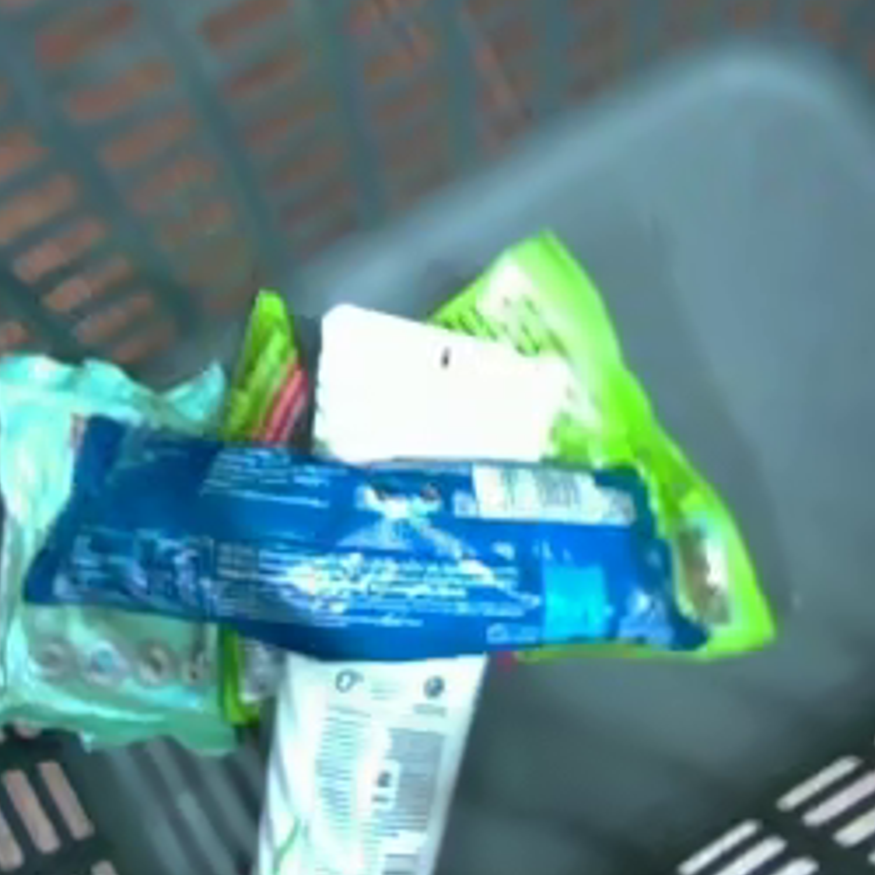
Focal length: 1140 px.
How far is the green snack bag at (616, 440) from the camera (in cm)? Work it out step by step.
Physical size ≈ 14.2 cm
Endpoints: (490, 268), (766, 643)
Apparent size = √((766 - 490)² + (643 - 268)²) = 466 px
Distance = focal length × physical size / apparent size = 1140 × 14.2 / 466 = 34.7 cm
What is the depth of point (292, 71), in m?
0.303
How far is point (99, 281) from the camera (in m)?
0.337
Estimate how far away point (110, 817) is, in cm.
36.1
